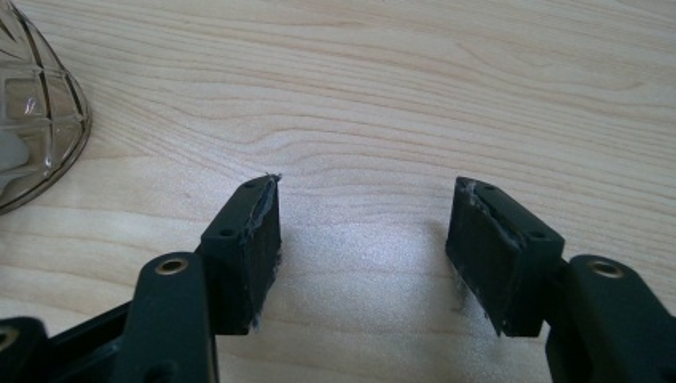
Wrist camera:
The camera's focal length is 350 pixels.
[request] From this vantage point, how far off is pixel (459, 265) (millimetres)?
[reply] 101 millimetres
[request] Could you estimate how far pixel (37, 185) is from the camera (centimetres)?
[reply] 11.5 centimetres
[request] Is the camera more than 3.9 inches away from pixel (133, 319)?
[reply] no
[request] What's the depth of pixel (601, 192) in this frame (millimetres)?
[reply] 119 millimetres
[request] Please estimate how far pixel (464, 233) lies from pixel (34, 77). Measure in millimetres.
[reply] 134 millimetres
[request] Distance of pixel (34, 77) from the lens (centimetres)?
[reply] 10.6 centimetres
